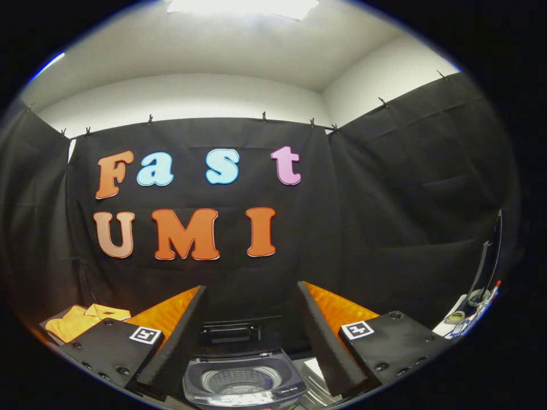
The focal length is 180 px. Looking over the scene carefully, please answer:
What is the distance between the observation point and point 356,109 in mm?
1626

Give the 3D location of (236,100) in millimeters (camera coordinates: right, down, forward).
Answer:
(-349, -1276, 1614)

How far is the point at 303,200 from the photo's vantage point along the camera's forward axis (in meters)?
1.225

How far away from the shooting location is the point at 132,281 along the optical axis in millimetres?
797

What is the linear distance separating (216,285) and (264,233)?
469mm

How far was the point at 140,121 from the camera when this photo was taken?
117.1cm

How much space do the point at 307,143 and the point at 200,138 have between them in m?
0.786

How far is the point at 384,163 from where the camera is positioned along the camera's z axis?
1.023m

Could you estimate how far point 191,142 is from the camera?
1.044m

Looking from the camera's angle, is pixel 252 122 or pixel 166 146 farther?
pixel 252 122

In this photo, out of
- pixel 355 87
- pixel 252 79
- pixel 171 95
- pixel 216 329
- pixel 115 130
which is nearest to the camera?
pixel 216 329

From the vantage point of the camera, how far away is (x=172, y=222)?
935 millimetres

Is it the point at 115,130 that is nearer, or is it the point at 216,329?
the point at 216,329

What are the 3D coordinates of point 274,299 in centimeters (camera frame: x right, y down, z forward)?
(2.4, 71.3, 105.7)

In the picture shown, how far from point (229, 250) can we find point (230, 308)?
45.4 cm

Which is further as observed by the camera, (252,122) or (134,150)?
(252,122)

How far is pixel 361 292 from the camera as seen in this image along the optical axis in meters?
1.037

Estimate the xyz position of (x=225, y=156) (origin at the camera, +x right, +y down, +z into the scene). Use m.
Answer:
(-0.298, -0.356, 1.097)

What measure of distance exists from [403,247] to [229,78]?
2.512 metres

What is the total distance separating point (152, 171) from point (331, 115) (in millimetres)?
2145

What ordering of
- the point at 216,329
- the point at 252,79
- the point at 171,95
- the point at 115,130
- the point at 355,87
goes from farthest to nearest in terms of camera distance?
the point at 252,79 > the point at 355,87 > the point at 171,95 > the point at 115,130 > the point at 216,329

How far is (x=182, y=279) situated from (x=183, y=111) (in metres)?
1.635

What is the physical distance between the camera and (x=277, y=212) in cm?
115.5
